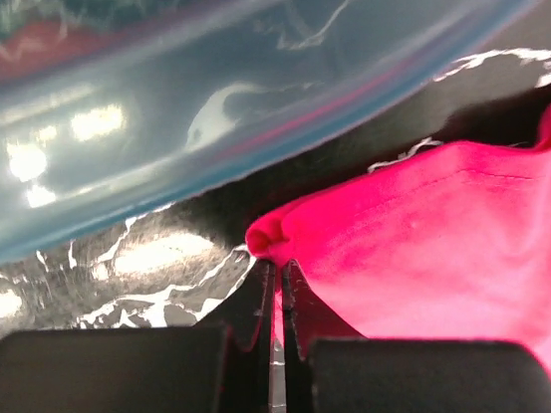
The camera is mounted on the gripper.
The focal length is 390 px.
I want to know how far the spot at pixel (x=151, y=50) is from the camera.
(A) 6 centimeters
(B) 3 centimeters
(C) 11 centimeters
(C) 11 centimeters
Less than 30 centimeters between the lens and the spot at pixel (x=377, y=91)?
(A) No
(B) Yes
(B) Yes
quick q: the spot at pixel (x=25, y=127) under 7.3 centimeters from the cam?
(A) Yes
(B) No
(B) No
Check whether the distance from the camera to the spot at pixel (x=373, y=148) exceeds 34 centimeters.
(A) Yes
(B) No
(B) No
